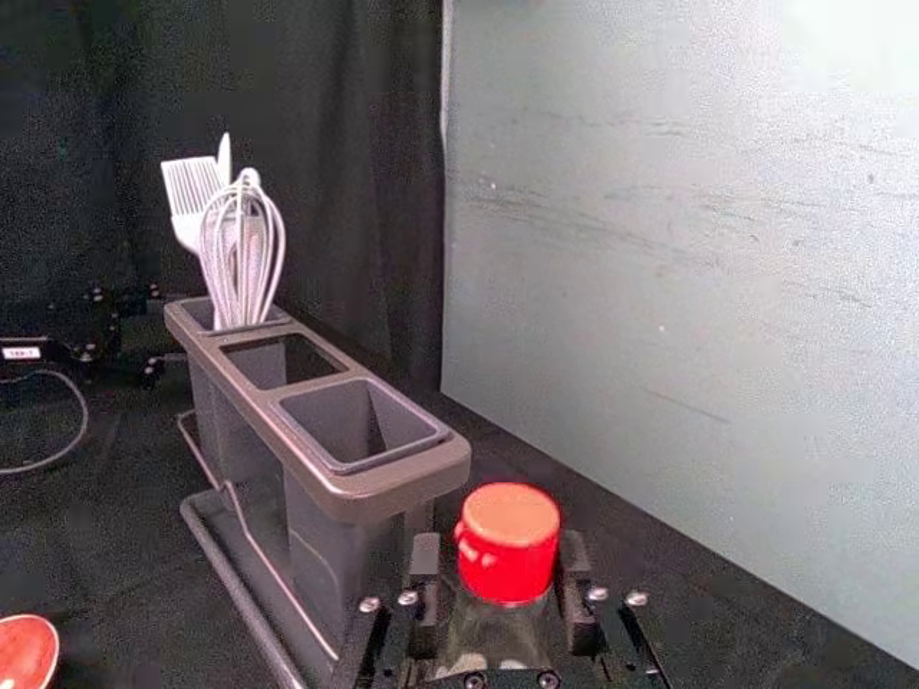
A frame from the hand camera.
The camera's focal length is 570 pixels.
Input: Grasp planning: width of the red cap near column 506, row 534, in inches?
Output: My estimate is 1.2 in.
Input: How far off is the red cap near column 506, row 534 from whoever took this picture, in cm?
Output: That's 16.6 cm.
